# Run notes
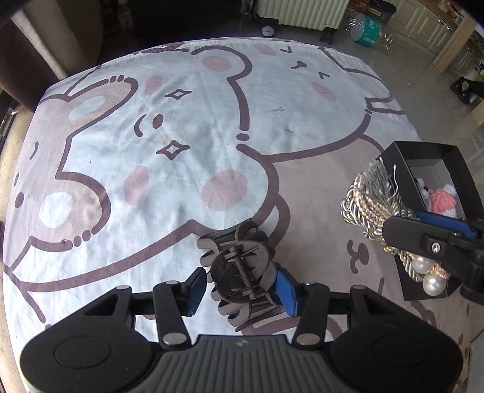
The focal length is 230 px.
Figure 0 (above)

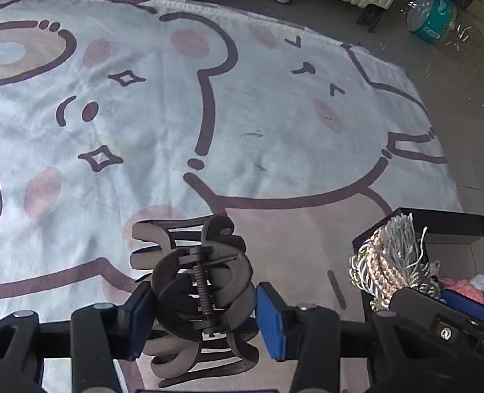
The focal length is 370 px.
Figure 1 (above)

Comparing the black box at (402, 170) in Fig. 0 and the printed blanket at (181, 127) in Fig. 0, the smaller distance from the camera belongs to the black box.
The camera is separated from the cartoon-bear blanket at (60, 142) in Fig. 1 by 28 cm.
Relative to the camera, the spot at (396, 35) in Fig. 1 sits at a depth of 96 cm.
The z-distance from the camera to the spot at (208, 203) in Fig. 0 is 22 cm.
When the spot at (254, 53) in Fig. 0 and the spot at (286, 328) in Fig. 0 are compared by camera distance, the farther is the spot at (254, 53) in Fig. 0.
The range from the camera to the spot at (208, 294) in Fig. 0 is 19 cm.
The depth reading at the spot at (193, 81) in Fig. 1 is 36 cm.
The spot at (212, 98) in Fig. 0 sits 27 cm from the camera.
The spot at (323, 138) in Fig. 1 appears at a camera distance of 38 cm.
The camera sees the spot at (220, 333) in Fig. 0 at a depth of 18 cm.
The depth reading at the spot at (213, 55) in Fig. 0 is 30 cm.
